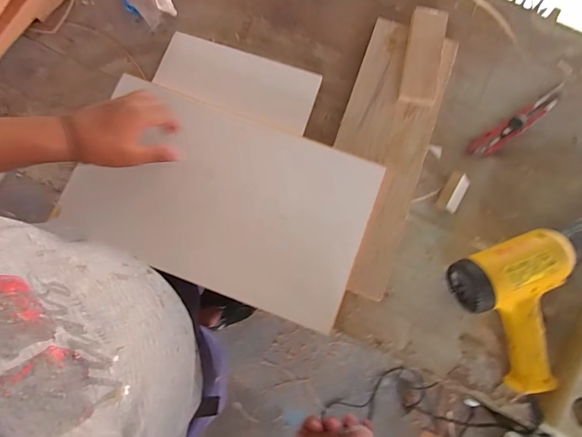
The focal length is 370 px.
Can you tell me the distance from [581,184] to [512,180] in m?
0.105

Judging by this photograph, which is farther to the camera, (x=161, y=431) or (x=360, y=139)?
(x=360, y=139)

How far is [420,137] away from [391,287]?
8.88 inches

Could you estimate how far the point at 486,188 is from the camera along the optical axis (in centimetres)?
56.2

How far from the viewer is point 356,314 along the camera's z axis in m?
0.510

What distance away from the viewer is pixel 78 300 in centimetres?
28.8

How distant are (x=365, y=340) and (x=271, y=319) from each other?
31.94 inches

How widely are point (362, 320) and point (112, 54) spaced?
0.566m

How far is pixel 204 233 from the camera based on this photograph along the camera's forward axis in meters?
0.505

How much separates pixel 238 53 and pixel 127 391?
0.485 m

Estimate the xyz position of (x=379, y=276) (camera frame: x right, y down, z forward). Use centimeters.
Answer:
(12.6, 8.2, 52.3)

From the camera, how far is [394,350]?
0.505 meters

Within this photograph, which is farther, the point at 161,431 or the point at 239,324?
the point at 239,324

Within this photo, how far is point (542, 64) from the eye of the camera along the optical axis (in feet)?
1.939

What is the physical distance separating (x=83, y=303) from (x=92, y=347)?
0.037 metres

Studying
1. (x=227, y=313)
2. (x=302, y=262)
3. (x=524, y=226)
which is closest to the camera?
(x=302, y=262)

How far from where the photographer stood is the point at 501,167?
0.567 metres

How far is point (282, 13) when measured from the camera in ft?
1.987

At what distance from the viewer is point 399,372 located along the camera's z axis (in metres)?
1.237

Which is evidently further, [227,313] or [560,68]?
[227,313]

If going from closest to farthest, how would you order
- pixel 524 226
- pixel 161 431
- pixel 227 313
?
1. pixel 161 431
2. pixel 524 226
3. pixel 227 313

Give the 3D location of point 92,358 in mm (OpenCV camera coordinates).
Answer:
(-146, 103, 269)

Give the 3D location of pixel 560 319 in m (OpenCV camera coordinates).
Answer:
(0.377, 0.141, 0.516)
